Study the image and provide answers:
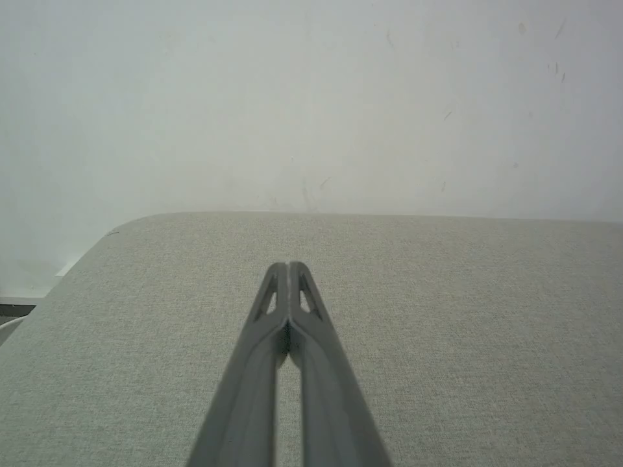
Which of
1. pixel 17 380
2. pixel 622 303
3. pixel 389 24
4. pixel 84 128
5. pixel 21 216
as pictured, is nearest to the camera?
pixel 17 380

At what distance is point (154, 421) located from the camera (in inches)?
8.08

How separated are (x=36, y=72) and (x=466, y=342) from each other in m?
0.714

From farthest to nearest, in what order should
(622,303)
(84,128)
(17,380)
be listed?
(84,128) → (622,303) → (17,380)

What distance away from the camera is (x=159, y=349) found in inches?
9.88

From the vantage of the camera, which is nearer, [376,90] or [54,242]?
[376,90]

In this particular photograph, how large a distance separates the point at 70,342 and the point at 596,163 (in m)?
0.882

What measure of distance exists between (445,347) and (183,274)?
0.840 ft

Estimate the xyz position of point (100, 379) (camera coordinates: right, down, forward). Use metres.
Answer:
(-0.156, 0.108, 0.230)

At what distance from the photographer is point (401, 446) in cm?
19.8

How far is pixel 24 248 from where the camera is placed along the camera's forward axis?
0.695 m

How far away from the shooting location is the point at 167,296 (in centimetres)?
30.5

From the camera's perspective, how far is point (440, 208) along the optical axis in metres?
0.676

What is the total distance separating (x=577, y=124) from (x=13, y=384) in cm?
86.0

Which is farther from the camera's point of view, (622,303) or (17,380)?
(622,303)

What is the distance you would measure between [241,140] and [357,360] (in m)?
0.453

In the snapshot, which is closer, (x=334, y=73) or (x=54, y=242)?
(x=334, y=73)

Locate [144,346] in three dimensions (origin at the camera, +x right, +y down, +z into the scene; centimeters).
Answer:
(-13.5, 9.1, 25.5)

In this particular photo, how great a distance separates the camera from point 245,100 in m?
0.535

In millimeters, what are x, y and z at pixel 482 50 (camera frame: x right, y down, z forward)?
(271, -291, 506)

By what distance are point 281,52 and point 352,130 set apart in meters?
0.175

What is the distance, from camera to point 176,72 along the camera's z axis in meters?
0.506

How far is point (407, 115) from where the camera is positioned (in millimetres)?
563
